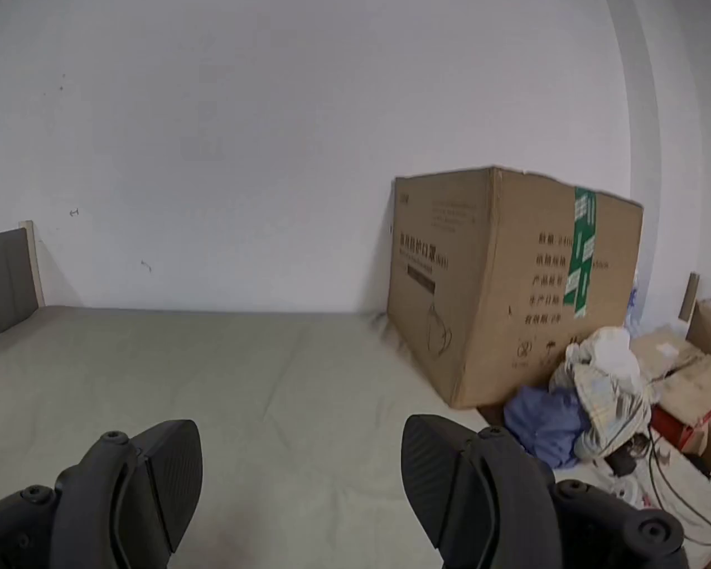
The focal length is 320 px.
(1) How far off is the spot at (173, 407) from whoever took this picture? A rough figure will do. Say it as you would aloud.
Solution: Five hundred forty-five millimetres
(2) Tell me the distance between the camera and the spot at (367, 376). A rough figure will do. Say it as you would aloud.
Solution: Seven hundred fifty-eight millimetres
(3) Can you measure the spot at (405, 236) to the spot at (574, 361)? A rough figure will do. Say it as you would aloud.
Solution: Six hundred thirty millimetres
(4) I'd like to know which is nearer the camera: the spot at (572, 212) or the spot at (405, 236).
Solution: The spot at (572, 212)
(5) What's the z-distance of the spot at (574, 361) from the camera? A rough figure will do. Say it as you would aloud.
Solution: Five hundred eighty-six millimetres
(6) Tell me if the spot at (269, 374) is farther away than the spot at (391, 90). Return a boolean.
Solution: False
